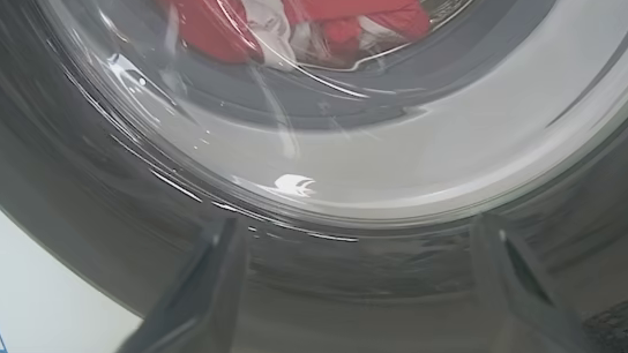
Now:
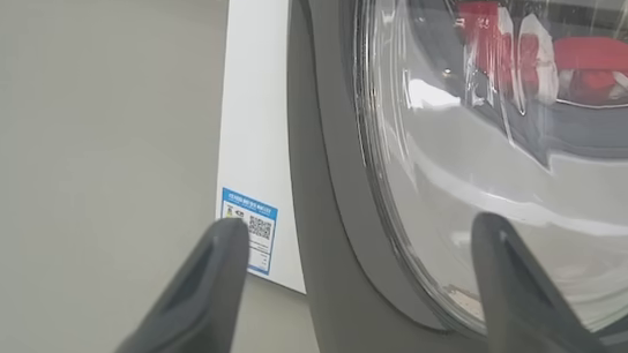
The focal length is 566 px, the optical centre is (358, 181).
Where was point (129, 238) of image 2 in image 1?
out of view
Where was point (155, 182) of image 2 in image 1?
out of view
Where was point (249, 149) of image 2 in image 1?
out of view
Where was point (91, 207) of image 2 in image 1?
out of view
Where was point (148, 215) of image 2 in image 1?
out of view
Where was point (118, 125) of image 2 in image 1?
out of view
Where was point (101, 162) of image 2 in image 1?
out of view
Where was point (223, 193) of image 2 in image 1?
out of view
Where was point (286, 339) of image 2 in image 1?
out of view
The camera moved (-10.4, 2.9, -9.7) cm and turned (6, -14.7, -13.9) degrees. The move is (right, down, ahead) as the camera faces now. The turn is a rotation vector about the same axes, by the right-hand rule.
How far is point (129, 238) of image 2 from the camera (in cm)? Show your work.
Match in image 1: out of view, so can't triangulate
Depth ≈ 64.4 cm
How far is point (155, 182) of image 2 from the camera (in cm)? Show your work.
Match in image 1: out of view, so can't triangulate
Depth ≈ 72.0 cm
